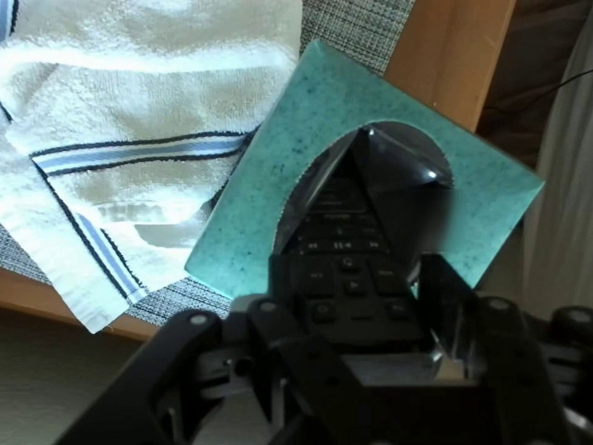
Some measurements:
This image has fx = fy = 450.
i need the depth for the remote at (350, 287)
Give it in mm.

163 mm

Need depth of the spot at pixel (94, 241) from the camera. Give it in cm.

29.8 cm

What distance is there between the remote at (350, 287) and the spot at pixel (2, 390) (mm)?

297 mm

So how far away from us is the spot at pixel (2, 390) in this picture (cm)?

31.9 cm

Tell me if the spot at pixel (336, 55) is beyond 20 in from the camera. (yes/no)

no

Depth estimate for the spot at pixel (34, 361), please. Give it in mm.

325 mm

